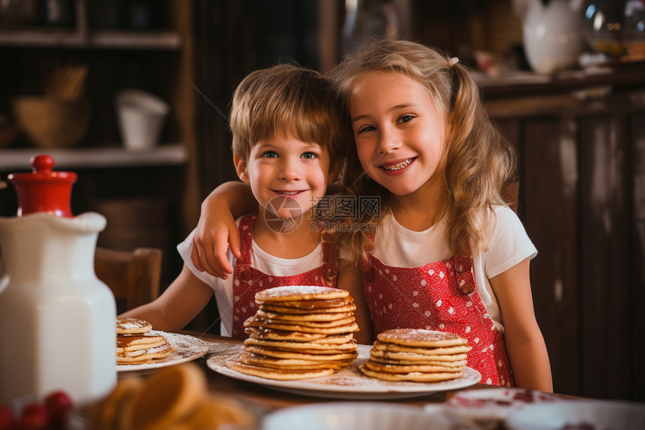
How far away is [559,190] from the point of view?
228cm

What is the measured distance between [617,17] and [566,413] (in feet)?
5.74

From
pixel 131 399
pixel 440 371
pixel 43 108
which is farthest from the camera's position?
pixel 43 108

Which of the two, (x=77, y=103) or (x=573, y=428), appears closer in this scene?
(x=573, y=428)

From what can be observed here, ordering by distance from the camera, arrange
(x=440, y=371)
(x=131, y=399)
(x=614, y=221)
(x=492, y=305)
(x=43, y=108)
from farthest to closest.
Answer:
(x=43, y=108), (x=614, y=221), (x=492, y=305), (x=440, y=371), (x=131, y=399)

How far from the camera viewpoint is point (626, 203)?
2.10 m

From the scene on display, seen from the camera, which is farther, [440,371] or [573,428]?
[440,371]

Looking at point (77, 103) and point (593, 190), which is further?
point (77, 103)

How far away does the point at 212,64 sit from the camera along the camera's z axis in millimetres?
3291

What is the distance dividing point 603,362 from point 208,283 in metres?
1.41

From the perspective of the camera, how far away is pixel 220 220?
1.30 m

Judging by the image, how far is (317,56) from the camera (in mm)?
3393

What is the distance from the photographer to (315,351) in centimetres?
91

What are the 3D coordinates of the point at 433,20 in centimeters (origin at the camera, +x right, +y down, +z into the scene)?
(53, -93, 318)

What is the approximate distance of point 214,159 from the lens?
330 centimetres

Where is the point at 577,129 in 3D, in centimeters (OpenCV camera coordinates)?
(85, -29, 223)

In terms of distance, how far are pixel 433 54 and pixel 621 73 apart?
971mm

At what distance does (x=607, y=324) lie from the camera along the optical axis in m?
2.17

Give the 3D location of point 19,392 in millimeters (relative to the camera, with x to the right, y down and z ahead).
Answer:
(-328, 193, 722)

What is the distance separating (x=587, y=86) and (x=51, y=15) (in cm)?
230

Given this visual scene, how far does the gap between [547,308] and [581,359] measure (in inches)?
7.8

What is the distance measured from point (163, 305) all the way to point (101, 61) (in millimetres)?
2273

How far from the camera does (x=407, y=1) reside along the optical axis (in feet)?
9.26
